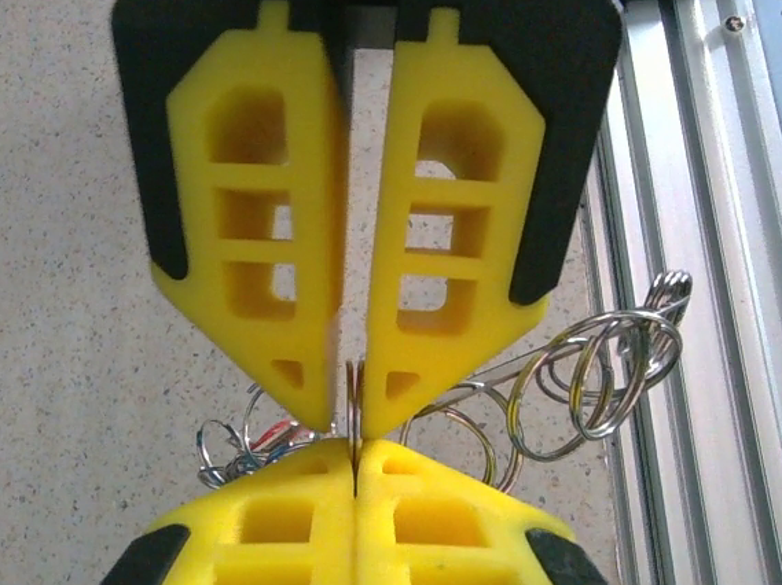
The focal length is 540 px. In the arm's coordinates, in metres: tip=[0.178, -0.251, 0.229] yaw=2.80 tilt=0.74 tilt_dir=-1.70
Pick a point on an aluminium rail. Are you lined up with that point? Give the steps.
Aluminium rail: pixel (693, 219)
Spot straight below the gripper: (433, 428)
Gap right in the picture: about 0.147 m
Gap up in the picture: about 0.114 m
Picture right, in the arm's axes = (cos(yaw), sin(yaw)) = (cos(2.80), sin(2.80)) = (-0.942, 0.335)
Picture up, in the arm's axes = (-sin(yaw), cos(yaw)) = (-0.335, -0.942)
Move = gap right * picture right + gap up * picture up = 0.147 * (-0.942, 0.335) + 0.114 * (-0.335, -0.942) = (-0.177, -0.058) m
Target = tip + move = (0.178, -0.251) + (-0.177, -0.058) = (0.001, -0.309) m
Length of the move = sqrt((-0.177)^2 + (-0.058)^2) = 0.186 m
Lined up (within 0.02 m)? 0.186 >= 0.02, so no
